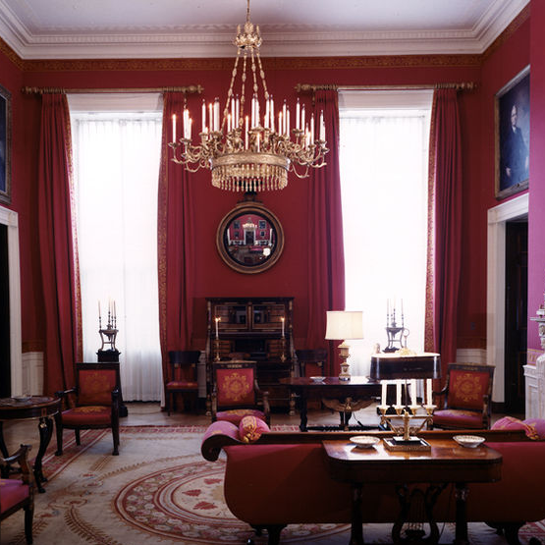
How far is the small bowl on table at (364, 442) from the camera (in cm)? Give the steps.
Opposite edges: (349, 441), (380, 441)
Actual size ≈ 18.3 cm
Size in pixels = 380 − 349 = 31 px
Focal length ≈ 530 px
Depth = focal length × actual size ÷ size in pixels = 530 × 18.3 ÷ 31 = 312.9 cm
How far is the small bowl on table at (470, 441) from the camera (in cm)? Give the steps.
Opposite edges: (452, 438), (484, 441)
Actual size ≈ 18.5 cm
Size in pixels = √((484 − 452)² + (441 − 438)²) = 32 px
Depth = focal length × actual size ÷ size in pixels = 530 × 18.5 ÷ 32 = 306.4 cm
